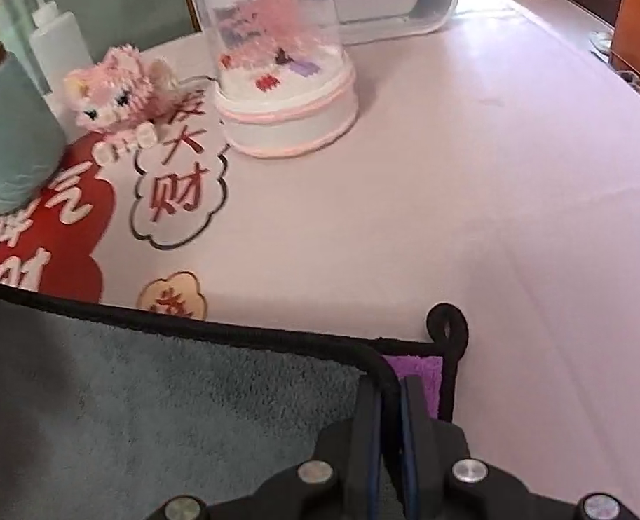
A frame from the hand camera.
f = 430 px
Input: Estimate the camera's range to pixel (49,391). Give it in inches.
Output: About 8.1in.
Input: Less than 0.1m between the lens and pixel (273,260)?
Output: No.
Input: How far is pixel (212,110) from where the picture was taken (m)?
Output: About 0.354m.
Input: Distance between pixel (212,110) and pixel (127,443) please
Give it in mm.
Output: About 277mm.
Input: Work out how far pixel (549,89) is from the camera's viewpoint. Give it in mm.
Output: About 309mm.
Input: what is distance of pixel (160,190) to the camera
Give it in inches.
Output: About 11.8in.
